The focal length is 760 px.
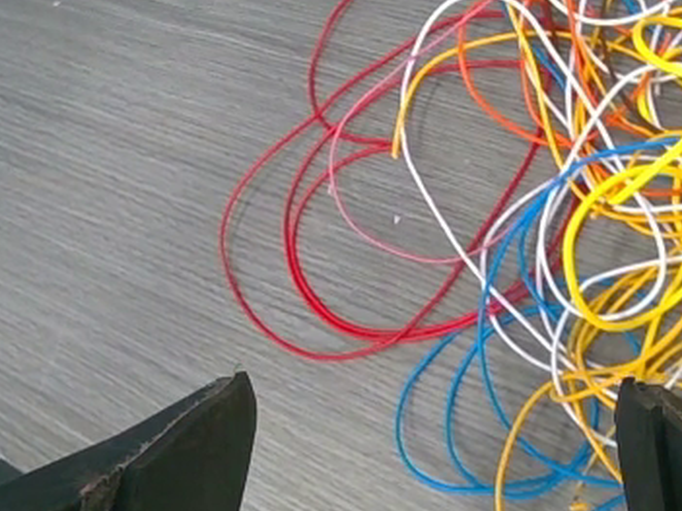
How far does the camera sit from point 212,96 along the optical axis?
0.367m

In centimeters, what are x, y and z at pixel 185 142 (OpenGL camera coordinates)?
(-7.0, 5.1, -36.9)

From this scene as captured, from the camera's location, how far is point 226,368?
0.331m

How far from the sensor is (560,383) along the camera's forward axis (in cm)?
25.8

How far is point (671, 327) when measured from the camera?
24.4 cm

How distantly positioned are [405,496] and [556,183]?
0.422 ft

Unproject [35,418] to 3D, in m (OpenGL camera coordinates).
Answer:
(-0.142, -0.077, -0.374)

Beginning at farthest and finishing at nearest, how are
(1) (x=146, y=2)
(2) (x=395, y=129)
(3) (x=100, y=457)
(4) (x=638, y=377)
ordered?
1. (1) (x=146, y=2)
2. (2) (x=395, y=129)
3. (4) (x=638, y=377)
4. (3) (x=100, y=457)

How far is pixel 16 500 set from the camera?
9.0 cm

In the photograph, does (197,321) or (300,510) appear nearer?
(300,510)

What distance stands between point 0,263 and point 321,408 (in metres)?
0.198

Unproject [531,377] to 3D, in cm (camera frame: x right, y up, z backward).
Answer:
(6.9, -4.4, -26.9)

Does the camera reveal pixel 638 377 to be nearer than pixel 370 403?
Yes

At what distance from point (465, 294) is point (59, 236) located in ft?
0.695

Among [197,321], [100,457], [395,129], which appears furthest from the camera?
[197,321]

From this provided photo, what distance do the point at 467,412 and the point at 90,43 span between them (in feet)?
0.894

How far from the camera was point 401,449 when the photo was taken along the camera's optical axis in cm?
28.1

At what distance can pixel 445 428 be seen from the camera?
0.278 m

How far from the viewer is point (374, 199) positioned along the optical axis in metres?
0.316

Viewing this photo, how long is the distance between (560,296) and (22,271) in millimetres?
273

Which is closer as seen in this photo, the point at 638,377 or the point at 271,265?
the point at 638,377

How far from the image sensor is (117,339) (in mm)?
362

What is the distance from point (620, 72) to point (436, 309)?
4.43 inches
